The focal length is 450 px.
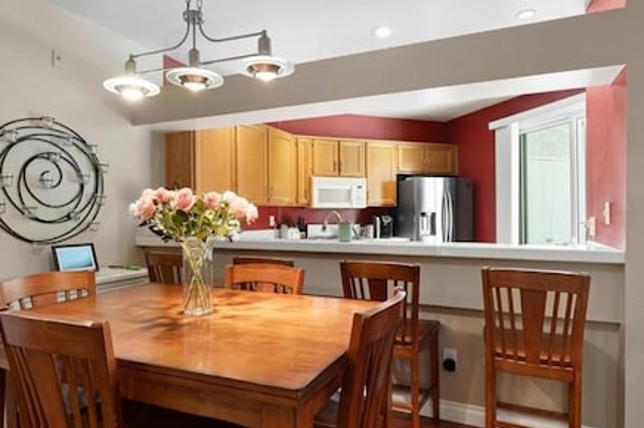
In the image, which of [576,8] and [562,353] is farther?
[576,8]

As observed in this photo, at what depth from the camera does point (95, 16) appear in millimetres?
3340

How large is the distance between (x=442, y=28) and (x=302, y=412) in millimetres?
3324

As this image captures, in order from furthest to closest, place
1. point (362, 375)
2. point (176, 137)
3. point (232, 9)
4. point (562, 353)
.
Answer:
1. point (176, 137)
2. point (232, 9)
3. point (562, 353)
4. point (362, 375)

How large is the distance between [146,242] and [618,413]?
346cm

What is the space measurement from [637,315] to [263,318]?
1.80 metres

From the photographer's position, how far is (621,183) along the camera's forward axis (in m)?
2.40

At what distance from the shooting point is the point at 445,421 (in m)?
2.79

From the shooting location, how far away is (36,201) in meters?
3.03

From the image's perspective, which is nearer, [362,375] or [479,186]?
[362,375]

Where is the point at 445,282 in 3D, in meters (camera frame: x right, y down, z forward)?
(0.76, 0.42, 2.75)

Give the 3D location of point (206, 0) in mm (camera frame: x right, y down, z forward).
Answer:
(-794, -1459, 3101)

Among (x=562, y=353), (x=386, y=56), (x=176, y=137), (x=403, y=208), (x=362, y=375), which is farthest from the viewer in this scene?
(x=403, y=208)

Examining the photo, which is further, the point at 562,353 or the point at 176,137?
the point at 176,137

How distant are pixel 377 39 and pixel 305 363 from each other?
3270 mm

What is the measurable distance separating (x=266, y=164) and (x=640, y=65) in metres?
3.24

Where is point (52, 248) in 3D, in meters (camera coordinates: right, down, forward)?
(-1.86, 0.24, 3.10)

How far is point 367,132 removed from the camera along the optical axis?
5916 mm

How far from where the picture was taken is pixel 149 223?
76.1 inches

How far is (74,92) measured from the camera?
130 inches

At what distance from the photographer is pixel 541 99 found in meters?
4.48

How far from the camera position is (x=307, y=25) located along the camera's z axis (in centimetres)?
358

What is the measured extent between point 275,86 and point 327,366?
7.31ft
